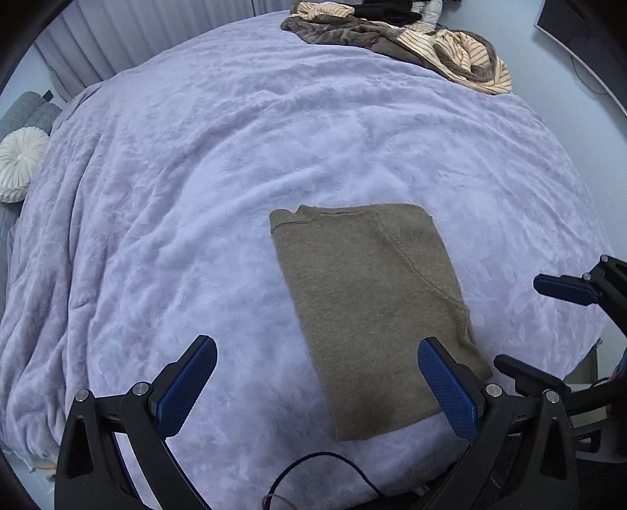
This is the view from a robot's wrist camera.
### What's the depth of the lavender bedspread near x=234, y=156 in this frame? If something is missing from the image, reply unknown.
The depth is 14.3 inches.

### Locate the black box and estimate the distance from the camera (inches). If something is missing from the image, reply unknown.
unknown

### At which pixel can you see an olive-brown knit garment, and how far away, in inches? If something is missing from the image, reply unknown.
x=372, y=309, 10.3 inches

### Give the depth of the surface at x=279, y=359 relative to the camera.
About 10.4 inches.

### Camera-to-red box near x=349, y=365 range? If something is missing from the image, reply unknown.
unknown

